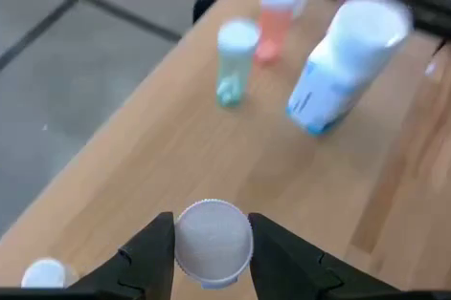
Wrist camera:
- In a camera coordinate system whose z axis points into the scene, would the pale-green vial sit at a higher z than the white-capped bottle at <212, 244>?
- Yes
- Which of the pale-green vial or the white-capped bottle at <212, 244> would a ball rolled straight from the camera at constant speed hit first, if aimed at each in turn?
- The white-capped bottle
